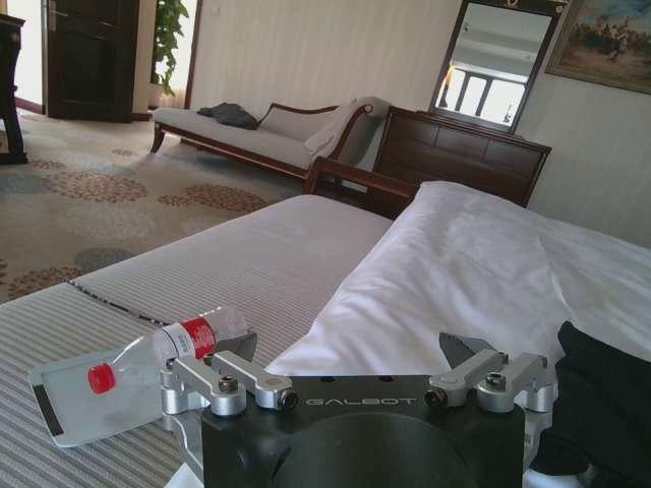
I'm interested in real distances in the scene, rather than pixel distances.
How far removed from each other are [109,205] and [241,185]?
1.173 meters

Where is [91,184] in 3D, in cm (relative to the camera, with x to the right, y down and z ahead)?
(-140.2, -38.1, 237.5)

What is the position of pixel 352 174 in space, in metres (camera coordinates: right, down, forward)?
(0.109, -0.310, 1.680)

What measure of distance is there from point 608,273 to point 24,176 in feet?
8.932

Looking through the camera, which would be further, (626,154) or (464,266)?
(626,154)

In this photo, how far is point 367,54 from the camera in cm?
335.2

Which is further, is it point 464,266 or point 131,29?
point 131,29

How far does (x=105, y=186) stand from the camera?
2.399 meters

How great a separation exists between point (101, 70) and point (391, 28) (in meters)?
2.799

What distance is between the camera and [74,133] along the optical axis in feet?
10.968

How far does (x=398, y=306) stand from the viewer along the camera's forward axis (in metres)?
0.506

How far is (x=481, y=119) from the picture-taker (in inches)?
124.71

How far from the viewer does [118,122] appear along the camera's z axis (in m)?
4.184

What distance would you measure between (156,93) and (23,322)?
4.958 m

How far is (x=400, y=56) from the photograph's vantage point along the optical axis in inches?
129.01

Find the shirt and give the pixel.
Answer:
(610,398)

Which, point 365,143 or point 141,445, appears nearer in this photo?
point 141,445

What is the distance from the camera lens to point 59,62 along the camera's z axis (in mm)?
3547
